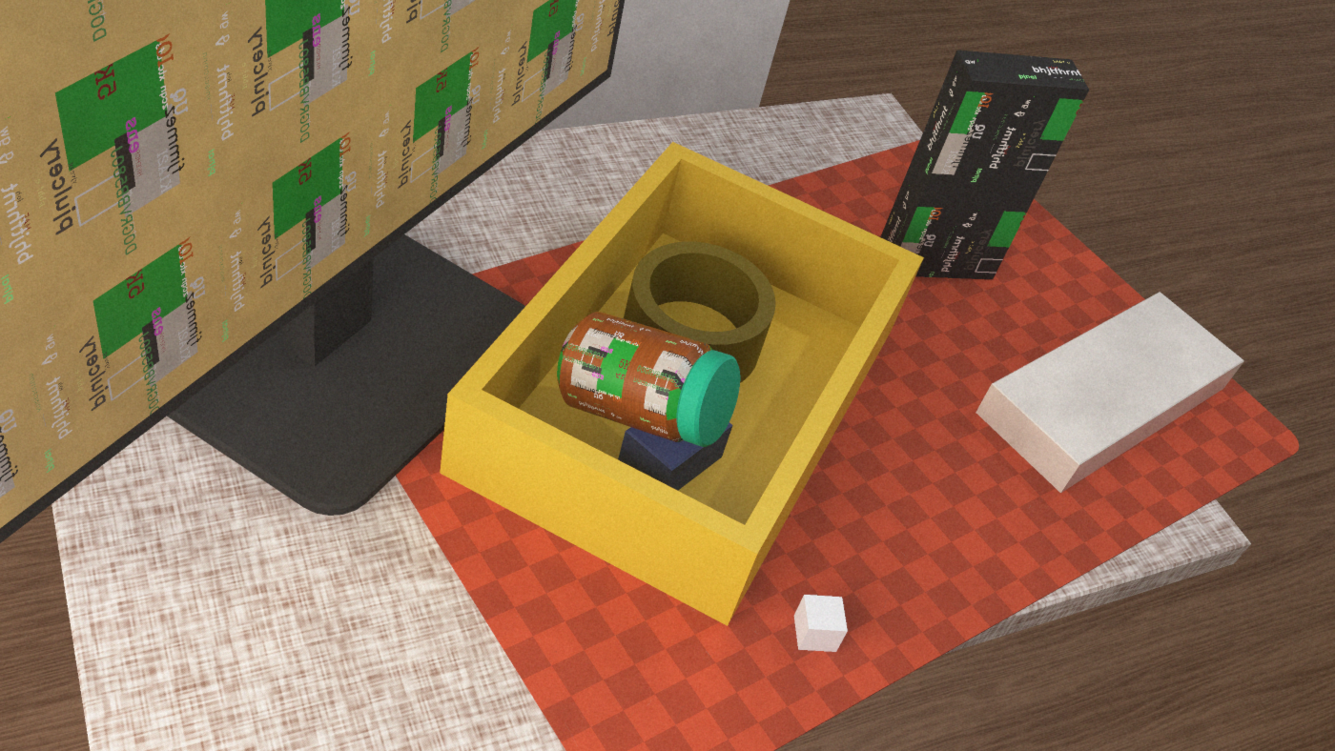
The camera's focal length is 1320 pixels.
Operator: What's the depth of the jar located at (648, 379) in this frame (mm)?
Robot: About 784 millimetres.
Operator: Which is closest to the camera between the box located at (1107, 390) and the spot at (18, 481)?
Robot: The spot at (18, 481).
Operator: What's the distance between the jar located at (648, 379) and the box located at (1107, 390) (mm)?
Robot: About 355 millimetres.
